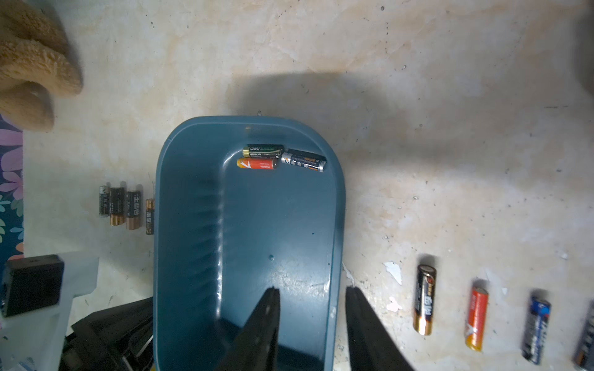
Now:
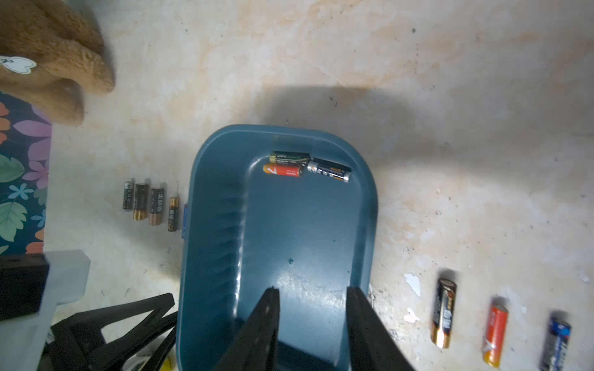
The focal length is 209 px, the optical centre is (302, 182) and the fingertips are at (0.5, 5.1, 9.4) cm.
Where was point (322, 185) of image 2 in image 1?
[298, 177]
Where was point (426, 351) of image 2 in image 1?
[410, 339]
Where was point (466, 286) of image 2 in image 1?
[446, 271]
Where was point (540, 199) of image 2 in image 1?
[516, 176]
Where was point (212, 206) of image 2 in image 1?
[185, 204]
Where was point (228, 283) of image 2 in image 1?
[209, 284]
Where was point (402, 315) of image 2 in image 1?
[384, 305]
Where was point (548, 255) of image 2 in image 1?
[526, 233]
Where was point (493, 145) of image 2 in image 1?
[467, 123]
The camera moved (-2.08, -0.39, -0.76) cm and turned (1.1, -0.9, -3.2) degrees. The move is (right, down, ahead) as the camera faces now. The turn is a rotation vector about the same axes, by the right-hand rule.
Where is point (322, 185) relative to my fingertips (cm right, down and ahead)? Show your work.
Same point in image 1: (298, 177)
Lens distortion: small
Without the rotation = (298, 177) rotated by (-1.1, 0.9, 3.2) degrees = (301, 181)
Disparity in x = 301 - 322 = -21 px
Pixels from centre = 301 - 302 = -1 px
Depth = (focal length * move right - pixels from centre * move ahead) / disparity = (209 * (-2.08) - (-1) * (-0.76)) / (-21) = (-434.72 - 0.76) / (-21) = -435.48 / (-21) = 20.7 cm
Right of the camera = (x - centre x) * depth / focal length = (322 - 302) * 20.7 / 209 = 2.0 cm
Down from the camera = (y - centre y) * depth / focal length = (185 - 182) * 20.7 / 209 = 0.3 cm
Offset = (right, down, depth) - fingertips = (2.0, 0.3, 20.7) - (0.5, 5.1, 9.4) = (1.5, -4.8, 11.3) cm
Between the fingers? no
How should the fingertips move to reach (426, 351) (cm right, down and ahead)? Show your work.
Same point in image 1: (410, 339)
Lens distortion: small
Without the rotation = (410, 339) rotated by (-1.1, 0.9, 3.2) degrees = (407, 353)
Disparity in x = 407 - 426 = -19 px
Pixels from centre = 407 - 302 = 105 px
Depth = (focal length * move right - pixels from centre * move ahead) / disparity = (209 * (-2.08) - 105 * (-0.76)) / (-19) = (-434.72 - (-79.8)) / (-19) = -354.92 / (-19) = 18.7 cm
Right of the camera ~ 11.1 cm
Down from the camera ~ 14.2 cm
Offset = (right, down, depth) - fingertips = (11.1, 14.2, 18.7) - (0.5, 5.1, 9.4) = (10.6, 9.1, 9.3) cm
Between the fingers? no
